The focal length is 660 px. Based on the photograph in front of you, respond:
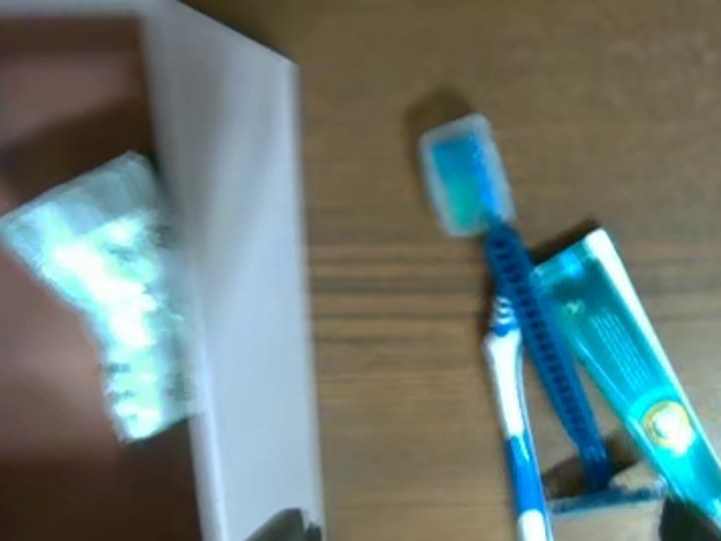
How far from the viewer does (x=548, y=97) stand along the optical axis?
0.729ft

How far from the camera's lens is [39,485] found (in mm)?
281

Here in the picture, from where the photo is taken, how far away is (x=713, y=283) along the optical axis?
217mm

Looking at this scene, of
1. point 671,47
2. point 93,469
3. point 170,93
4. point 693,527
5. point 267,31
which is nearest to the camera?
point 693,527

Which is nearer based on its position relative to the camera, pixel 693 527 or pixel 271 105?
pixel 693 527

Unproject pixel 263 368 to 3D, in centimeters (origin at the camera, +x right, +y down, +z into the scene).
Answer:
(-2.8, 2.9, 19.7)

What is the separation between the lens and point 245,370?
0.182 metres

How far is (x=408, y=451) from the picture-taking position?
24.9 cm

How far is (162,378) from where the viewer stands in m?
0.227

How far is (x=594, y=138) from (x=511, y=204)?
0.120 ft

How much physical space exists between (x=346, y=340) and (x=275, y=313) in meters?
0.046

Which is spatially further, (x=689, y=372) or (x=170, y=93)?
(x=689, y=372)

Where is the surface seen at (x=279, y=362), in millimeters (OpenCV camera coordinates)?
(-25, 29, 213)

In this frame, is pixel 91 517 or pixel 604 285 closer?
pixel 604 285

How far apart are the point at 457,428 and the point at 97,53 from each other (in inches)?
7.30

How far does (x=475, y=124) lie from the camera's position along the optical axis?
0.733ft

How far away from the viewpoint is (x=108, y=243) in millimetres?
220

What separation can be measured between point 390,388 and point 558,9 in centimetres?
14.7

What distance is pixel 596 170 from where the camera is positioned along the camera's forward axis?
221 mm

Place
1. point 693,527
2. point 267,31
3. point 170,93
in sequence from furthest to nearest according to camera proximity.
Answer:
1. point 267,31
2. point 170,93
3. point 693,527

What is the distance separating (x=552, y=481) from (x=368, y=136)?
146 mm

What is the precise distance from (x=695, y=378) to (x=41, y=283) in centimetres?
24.8

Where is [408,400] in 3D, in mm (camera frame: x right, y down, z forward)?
(19, 49, 246)
